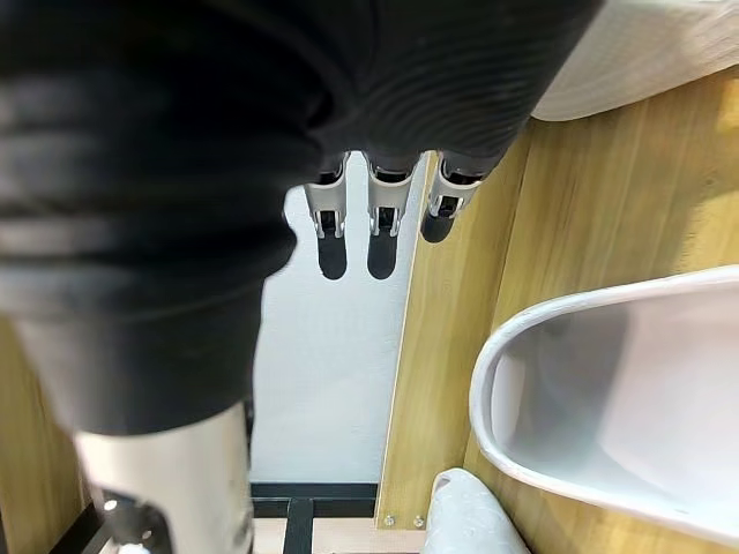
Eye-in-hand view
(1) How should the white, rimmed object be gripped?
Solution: Grip it gently by its raised rim, keeping the hold steady so it doesn't slip or bend.
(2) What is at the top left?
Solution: Part of a black robotic hand
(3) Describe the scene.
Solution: A black robotic hand with several fingers reaches over a surface with wood-grain and pale white areas. Smooth white objects lie on the right side, one of them open with a raised rim.
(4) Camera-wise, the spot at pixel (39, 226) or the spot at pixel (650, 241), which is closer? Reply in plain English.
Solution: the spot at pixel (39, 226)
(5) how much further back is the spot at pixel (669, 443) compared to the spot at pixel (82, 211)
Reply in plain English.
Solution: Close to 9.5 centimeters.
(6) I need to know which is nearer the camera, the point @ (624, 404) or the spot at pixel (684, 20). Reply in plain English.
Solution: Looks like the spot at pixel (684, 20).
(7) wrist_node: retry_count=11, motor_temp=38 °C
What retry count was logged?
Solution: The logged retry count was 11.
